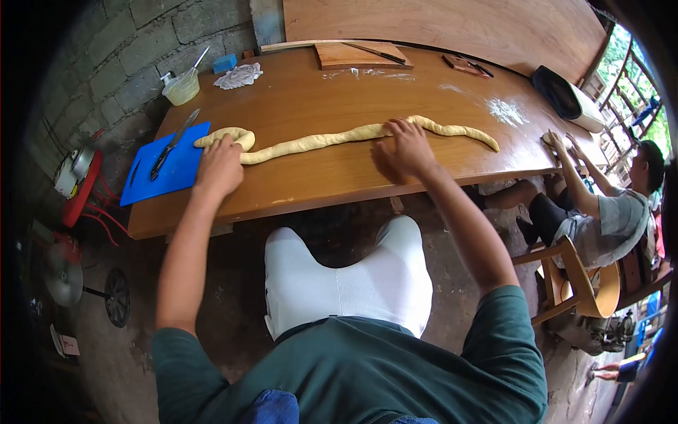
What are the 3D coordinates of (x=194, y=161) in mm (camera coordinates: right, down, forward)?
(-399, -133, 448)

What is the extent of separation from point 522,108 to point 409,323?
1082mm

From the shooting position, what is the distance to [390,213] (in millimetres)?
1289

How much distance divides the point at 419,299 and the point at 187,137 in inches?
32.36

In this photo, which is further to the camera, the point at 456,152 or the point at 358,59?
the point at 358,59

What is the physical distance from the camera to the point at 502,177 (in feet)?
1.69

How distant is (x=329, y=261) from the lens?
1.18 m

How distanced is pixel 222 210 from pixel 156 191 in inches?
9.36

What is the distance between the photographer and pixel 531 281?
42.15 inches

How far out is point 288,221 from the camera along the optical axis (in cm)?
118.8

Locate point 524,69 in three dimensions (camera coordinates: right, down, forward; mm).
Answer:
(1196, -977, 858)

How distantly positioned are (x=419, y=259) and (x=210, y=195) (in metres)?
0.58

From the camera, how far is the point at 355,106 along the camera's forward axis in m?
0.58

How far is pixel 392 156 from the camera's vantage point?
16.84 inches

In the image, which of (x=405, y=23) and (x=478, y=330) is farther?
(x=405, y=23)

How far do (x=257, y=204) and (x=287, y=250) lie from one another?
252 mm

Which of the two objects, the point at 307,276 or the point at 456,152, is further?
the point at 307,276

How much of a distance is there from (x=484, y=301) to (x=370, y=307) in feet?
1.03

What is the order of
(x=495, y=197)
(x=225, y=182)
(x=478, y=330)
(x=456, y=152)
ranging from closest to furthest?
(x=478, y=330), (x=225, y=182), (x=456, y=152), (x=495, y=197)

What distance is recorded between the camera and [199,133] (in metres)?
0.49

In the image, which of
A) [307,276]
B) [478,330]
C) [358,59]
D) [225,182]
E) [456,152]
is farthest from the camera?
[358,59]

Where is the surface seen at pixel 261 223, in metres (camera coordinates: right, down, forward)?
(-0.532, 0.067, 1.263)

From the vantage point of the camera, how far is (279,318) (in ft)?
1.68
